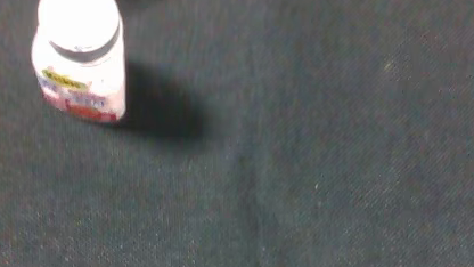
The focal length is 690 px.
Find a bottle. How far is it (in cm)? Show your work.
Pixel: (76, 55)
Endpoints: (32, 50), (123, 50)
Apparent span = 123 - 32 = 91 px
Physical span ≈ 4.0 cm
Depth = focal length * physical span / apparent span = 690 * 4.0 / 91 = 30.3 cm
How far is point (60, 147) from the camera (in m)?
0.35
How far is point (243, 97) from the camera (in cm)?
37.0
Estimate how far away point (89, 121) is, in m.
0.35
